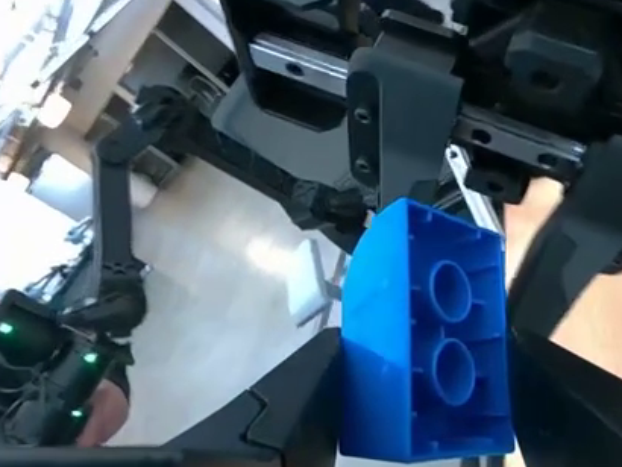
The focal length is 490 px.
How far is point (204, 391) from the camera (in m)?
2.670
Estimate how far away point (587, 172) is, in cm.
11.4
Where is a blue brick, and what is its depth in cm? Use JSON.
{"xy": [424, 291], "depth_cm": 9.8}
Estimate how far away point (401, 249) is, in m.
0.097
